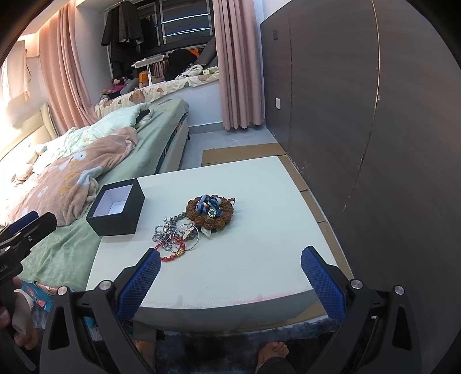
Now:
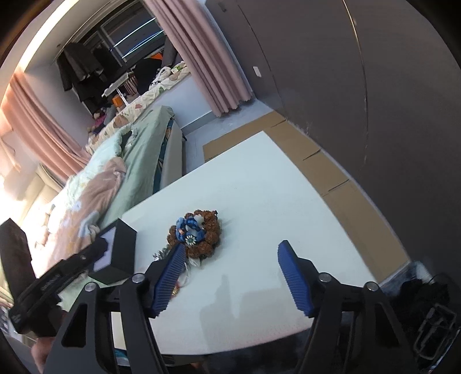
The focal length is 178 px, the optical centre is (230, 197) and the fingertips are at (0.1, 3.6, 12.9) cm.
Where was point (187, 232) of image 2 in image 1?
[210, 206]
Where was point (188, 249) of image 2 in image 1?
[204, 221]
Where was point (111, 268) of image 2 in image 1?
[119, 217]
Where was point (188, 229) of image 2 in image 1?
[210, 205]
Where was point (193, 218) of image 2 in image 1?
[215, 198]
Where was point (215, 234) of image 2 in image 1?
[230, 216]
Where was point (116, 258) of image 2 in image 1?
[127, 211]
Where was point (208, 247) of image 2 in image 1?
[223, 223]
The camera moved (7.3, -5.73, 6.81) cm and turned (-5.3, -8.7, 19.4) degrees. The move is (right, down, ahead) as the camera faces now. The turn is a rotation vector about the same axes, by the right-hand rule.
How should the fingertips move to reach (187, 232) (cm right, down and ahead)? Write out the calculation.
Match in image 1: (210, 206)
Lens distortion: small
Corrected for the turn = (210, 206) rotated by (5.3, 8.7, -19.4) degrees = (238, 191)
Disparity in x = 238 - 187 = 51 px
Pixels from centre = 238 - 230 = 8 px
Depth = (focal length * move right - pixels from centre * move ahead) / disparity = (178 * 7.3 - 8 * 6.81) / 51 = (1299.4 - 54.48) / 51 = 1244.92 / 51 = 24.4 cm
Right of the camera: about -6.2 cm
Down from the camera: about 5.1 cm
From the fingertips = (right, down, depth) - fingertips = (-6.2, 5.1, 24.4) - (0.1, 3.6, 12.9) = (-6.3, 1.5, 11.5) cm
Would the fingertips close on that exact spot? no
